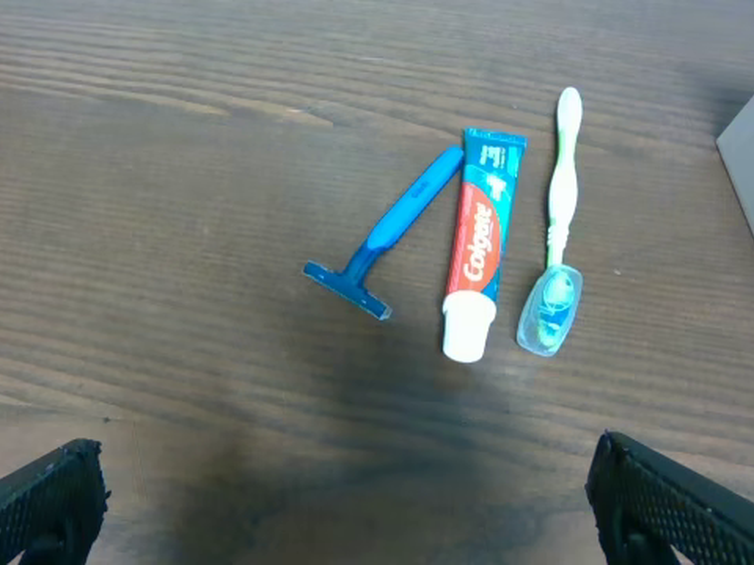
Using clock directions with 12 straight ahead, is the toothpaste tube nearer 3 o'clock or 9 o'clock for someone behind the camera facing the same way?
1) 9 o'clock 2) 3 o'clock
2) 3 o'clock
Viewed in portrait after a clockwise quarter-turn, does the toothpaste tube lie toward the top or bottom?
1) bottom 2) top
1) bottom
